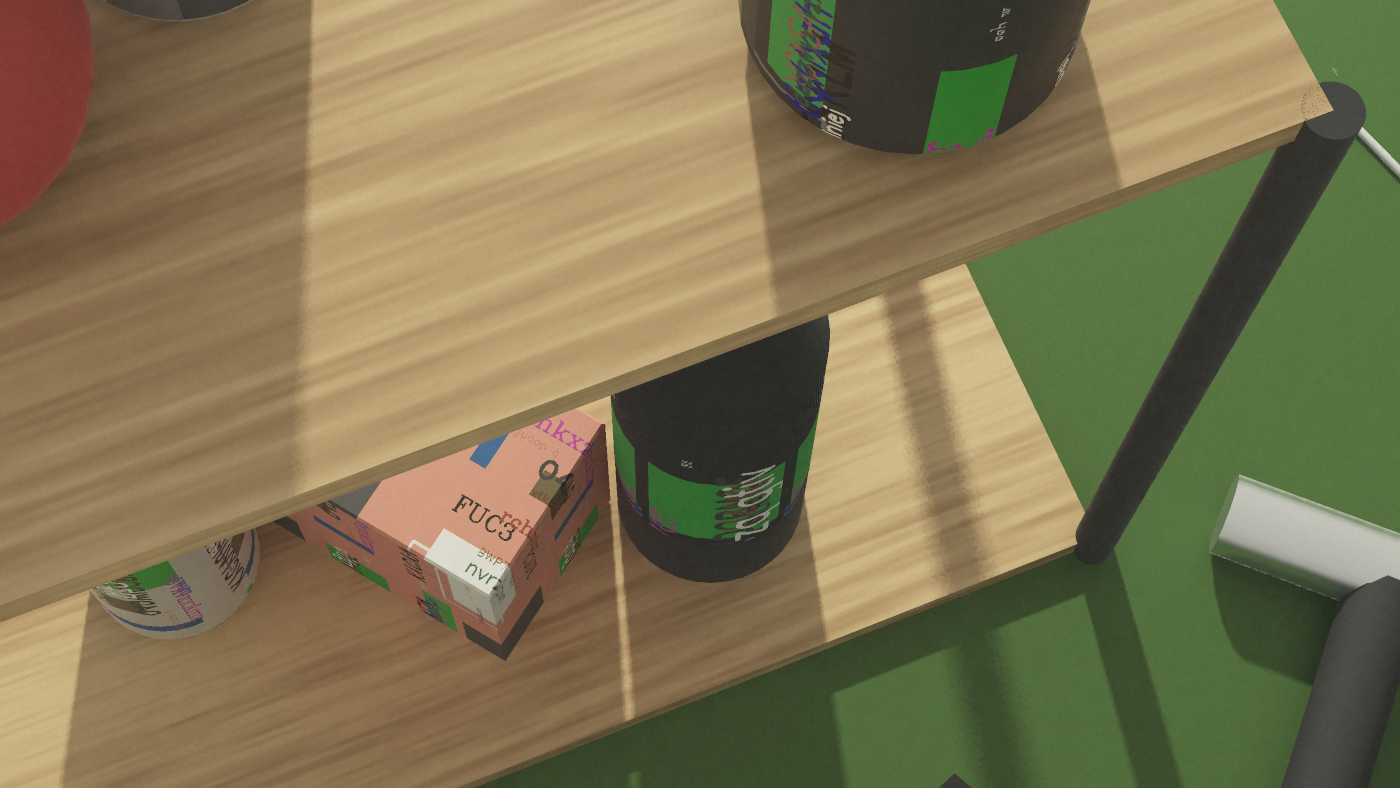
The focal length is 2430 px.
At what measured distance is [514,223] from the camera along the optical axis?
491 mm

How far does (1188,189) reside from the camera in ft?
2.734

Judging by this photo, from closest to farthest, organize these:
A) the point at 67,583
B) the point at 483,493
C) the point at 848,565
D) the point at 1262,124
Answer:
1. the point at 67,583
2. the point at 1262,124
3. the point at 483,493
4. the point at 848,565

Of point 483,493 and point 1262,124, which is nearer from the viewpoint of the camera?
point 1262,124

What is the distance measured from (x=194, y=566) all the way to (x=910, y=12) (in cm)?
34.8

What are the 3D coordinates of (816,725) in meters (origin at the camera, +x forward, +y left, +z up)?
(0.766, -0.037, -0.104)

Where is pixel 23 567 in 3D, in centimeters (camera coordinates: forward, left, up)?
(46.4, 12.9, -3.3)

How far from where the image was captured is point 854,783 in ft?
2.493

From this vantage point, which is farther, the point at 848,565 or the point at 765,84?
the point at 848,565

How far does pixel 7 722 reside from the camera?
754 mm

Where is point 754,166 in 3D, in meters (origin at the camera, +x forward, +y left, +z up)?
(0.496, -0.011, 0.046)

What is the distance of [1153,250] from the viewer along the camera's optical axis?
0.825m

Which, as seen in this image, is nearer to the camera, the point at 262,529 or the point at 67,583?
the point at 67,583

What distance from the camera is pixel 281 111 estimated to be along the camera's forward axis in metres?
0.499

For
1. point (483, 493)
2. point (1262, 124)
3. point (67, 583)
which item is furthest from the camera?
point (483, 493)

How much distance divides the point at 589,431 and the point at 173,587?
0.427 feet

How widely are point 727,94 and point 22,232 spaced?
145 mm

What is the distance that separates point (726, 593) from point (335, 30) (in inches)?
12.26

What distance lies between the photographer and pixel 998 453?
789 millimetres

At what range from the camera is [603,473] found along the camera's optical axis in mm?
749

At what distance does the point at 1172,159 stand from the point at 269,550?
1.231 feet

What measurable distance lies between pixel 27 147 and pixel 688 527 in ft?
1.014

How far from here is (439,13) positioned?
50.8 centimetres
